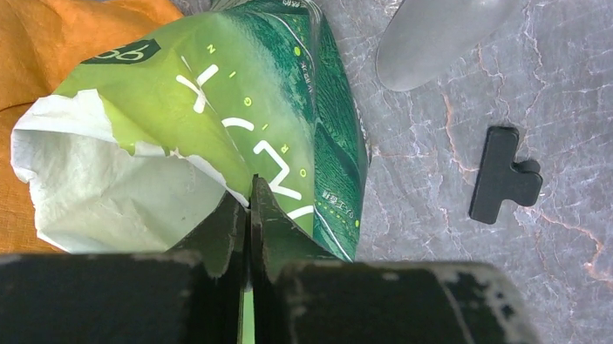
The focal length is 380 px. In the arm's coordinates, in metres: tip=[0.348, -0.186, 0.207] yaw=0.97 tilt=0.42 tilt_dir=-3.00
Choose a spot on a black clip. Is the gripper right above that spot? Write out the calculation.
Black clip: pixel (508, 180)
Where the gripper would land: (321, 35)
Error right in the picture: about 0.171 m
Error up in the picture: about -0.108 m
Picture right, in the arm's axes = (cos(yaw), sin(yaw)) = (cos(0.97), sin(0.97)) = (0.565, 0.825)
Picture up, in the arm's axes = (-sin(yaw), cos(yaw)) = (-0.825, 0.565)
Move = error right * picture right + error up * picture up = 0.171 * (0.565, 0.825) + (-0.108) * (-0.825, 0.565) = (0.186, 0.080) m
Target = tip + move = (0.348, -0.186) + (0.186, 0.080) = (0.534, -0.106) m
Length of the move = sqrt(0.186^2 + 0.080^2) = 0.202 m
Lined up (within 0.02 m)? 0.202 >= 0.02, so no
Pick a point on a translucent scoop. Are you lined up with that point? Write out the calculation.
Translucent scoop: pixel (459, 3)
Where the gripper would land: (321, 35)
Error right in the picture: about 0.089 m
Error up in the picture: about 0.039 m
Picture right, in the arm's axes = (cos(yaw), sin(yaw)) = (cos(0.97), sin(0.97)) = (0.565, 0.825)
Picture up, in the arm's axes = (-sin(yaw), cos(yaw)) = (-0.825, 0.565)
Move = error right * picture right + error up * picture up = 0.089 * (0.565, 0.825) + 0.039 * (-0.825, 0.565) = (0.018, 0.095) m
Target = tip + move = (0.348, -0.186) + (0.018, 0.095) = (0.366, -0.091) m
Length of the move = sqrt(0.018^2 + 0.095^2) = 0.097 m
Lined up (within 0.02 m)? 0.097 >= 0.02, so no
